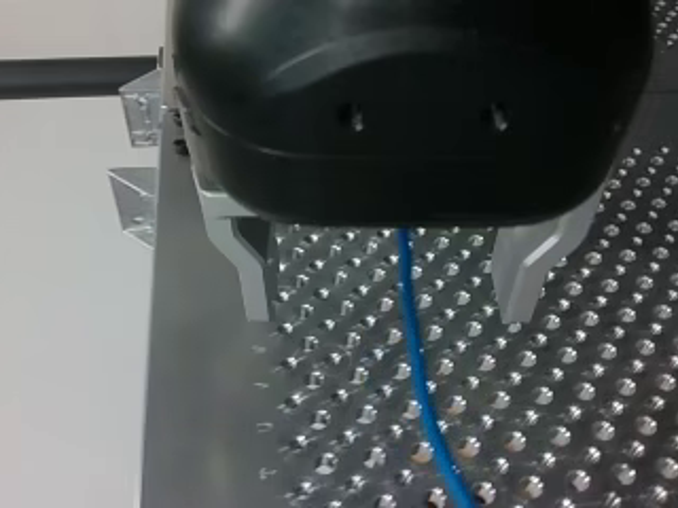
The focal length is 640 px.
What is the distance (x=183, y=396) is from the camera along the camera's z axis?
0.906 feet

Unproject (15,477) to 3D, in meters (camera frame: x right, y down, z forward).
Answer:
(-0.129, 0.089, 0.255)

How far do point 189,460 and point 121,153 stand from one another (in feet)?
0.825

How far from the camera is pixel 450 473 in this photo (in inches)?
9.88

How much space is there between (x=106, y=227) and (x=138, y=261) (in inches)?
1.42

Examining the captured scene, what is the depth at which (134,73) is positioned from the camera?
0.517m

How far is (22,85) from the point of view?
19.87 inches

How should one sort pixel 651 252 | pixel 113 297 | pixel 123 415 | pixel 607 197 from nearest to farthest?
pixel 123 415 → pixel 113 297 → pixel 651 252 → pixel 607 197

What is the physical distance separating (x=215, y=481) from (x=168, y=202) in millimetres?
171

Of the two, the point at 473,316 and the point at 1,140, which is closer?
the point at 473,316

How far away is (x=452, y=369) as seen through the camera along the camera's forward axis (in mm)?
295

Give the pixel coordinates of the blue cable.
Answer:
(416, 371)

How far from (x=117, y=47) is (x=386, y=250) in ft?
1.056

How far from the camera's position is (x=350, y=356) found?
0.295 meters

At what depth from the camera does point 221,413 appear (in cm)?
27.1

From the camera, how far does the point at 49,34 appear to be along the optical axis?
522 millimetres

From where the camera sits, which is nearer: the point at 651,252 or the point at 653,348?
the point at 653,348

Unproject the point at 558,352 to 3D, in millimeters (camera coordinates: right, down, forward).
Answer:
(104, 47, 304)
